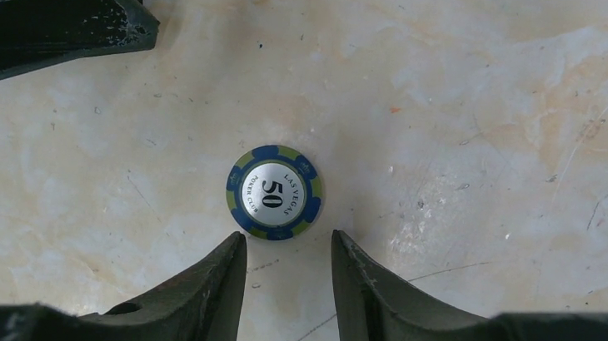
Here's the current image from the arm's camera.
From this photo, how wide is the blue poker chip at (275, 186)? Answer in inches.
Looks like 1.6 in.
